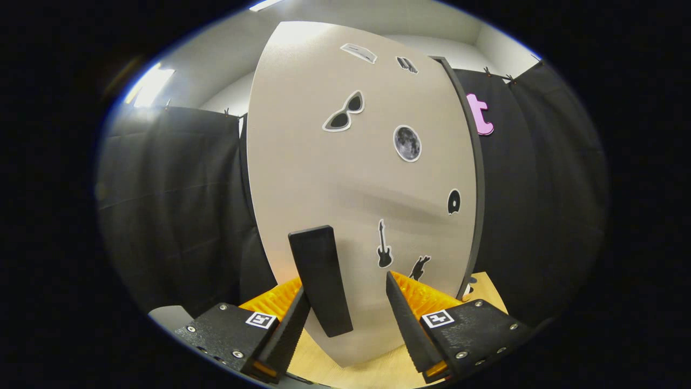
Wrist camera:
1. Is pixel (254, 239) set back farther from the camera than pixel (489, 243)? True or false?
True.
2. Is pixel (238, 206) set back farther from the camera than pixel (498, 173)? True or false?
True.
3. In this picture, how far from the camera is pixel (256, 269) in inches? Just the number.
40.3
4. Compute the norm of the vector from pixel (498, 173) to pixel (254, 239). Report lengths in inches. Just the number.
60.7
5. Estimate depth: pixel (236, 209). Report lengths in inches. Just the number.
40.1
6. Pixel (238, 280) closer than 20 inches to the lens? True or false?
False.
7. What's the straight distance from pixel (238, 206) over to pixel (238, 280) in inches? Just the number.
23.1
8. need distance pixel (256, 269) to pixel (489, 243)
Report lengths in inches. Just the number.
57.7
